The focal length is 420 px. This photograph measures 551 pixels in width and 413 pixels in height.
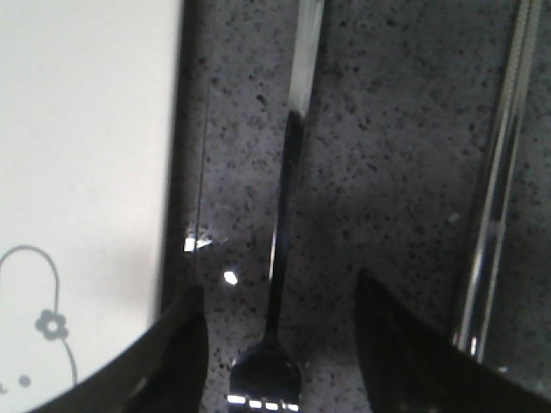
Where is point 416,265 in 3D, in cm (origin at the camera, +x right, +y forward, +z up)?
(4.9, 14.6, -2.4)

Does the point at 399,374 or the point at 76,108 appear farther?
the point at 76,108

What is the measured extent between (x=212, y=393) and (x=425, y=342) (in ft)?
0.322

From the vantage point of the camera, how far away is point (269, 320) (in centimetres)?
14.9

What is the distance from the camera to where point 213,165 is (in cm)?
14.7

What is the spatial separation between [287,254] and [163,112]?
0.213 feet

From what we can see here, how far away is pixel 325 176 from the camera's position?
0.478ft

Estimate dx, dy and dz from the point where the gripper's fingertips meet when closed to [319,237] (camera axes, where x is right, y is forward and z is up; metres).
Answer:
(0.013, 0.031, 0.018)

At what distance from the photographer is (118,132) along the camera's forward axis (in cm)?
14.6

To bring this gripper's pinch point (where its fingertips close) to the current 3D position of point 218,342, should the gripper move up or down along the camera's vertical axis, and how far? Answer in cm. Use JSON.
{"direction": "down", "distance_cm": 2.0}

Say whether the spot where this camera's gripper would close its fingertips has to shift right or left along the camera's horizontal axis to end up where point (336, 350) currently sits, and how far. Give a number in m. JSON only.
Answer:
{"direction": "right", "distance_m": 0.019}

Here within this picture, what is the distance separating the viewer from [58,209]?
0.150 m

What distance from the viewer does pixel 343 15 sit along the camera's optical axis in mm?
142

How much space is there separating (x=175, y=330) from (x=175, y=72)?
0.284ft

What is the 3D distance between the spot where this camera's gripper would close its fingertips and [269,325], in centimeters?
3.5

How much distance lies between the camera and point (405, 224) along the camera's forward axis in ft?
0.477

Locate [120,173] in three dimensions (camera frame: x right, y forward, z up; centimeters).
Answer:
(-5.3, 14.7, 0.8)

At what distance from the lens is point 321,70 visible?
14.3cm

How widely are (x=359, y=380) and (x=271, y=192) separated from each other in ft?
0.240

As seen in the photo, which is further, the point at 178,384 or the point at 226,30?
the point at 226,30

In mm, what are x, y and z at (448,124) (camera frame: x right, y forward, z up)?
(59, 142, 24)

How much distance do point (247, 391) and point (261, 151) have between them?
0.079 meters

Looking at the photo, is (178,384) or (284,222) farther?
(284,222)

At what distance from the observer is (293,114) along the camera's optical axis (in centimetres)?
14.4

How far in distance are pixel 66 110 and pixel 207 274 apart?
74 millimetres
